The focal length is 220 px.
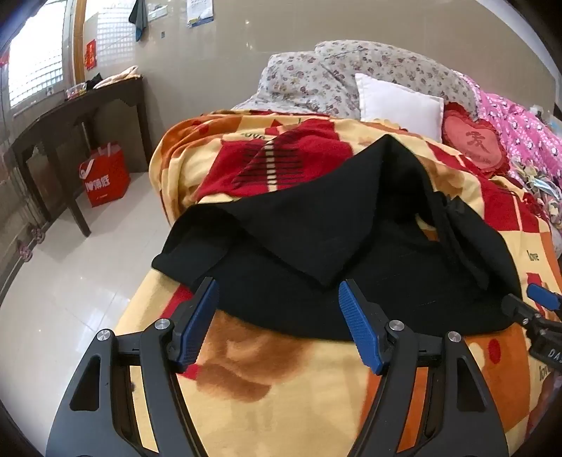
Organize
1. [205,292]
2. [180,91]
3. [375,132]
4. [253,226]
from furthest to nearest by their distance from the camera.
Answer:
[180,91] → [375,132] → [253,226] → [205,292]

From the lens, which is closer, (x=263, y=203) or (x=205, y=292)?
(x=205, y=292)

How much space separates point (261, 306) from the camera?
0.563 feet

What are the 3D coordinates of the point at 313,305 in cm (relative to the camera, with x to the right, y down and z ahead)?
(2.9, 6.3, 17.3)

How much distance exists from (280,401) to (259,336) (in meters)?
0.058

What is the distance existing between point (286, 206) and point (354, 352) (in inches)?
6.38

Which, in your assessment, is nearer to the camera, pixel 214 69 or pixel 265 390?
pixel 265 390

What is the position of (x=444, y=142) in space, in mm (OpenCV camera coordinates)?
(714, -379, 673)

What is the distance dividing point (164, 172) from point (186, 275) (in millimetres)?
318

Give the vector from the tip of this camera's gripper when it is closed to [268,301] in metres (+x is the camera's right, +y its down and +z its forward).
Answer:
(-0.008, 0.025, 0.044)

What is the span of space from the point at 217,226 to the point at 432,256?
243 millimetres

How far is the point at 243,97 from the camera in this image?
1112 millimetres

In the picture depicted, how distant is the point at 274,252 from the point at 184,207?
0.302 metres

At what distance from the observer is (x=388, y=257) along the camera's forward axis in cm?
20.3

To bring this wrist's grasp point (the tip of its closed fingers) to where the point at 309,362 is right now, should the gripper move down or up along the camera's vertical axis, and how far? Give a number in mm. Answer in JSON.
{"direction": "down", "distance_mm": 68}

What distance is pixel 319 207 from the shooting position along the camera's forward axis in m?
0.231

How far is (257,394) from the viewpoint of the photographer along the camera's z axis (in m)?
0.126

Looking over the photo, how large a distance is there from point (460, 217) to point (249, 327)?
0.257 m

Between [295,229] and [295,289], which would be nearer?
[295,289]

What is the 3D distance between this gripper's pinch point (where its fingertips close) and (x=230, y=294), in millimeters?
64

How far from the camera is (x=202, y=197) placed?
30.8cm

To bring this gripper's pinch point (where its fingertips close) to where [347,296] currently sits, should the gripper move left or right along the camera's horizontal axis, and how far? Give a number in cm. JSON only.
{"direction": "right", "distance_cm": 3.5}

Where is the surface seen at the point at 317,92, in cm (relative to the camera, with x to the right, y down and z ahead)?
(16.0, -56.8, 75.4)

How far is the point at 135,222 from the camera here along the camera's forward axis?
1.050 meters

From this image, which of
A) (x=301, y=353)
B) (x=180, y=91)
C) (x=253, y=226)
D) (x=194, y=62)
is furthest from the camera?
(x=180, y=91)

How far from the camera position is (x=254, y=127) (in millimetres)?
516

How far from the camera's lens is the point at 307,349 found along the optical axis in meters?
0.153
